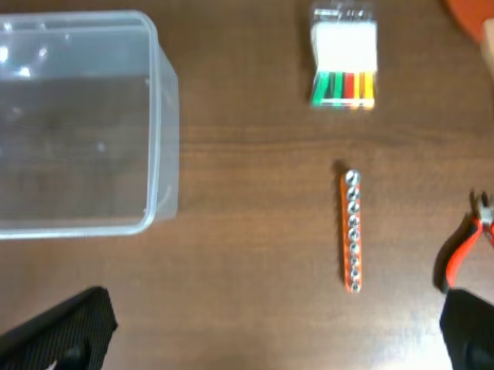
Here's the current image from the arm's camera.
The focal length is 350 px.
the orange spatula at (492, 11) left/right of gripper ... right
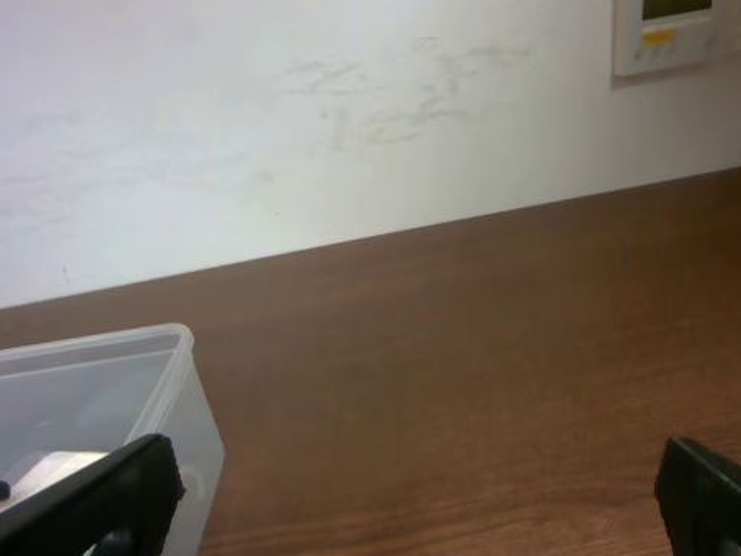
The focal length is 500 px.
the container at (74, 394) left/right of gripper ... left
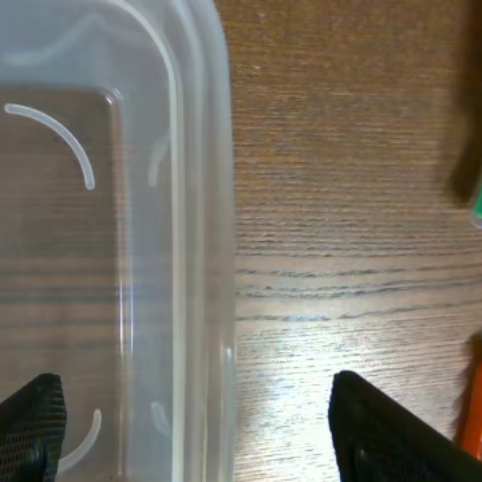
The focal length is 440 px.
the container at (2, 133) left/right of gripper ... left
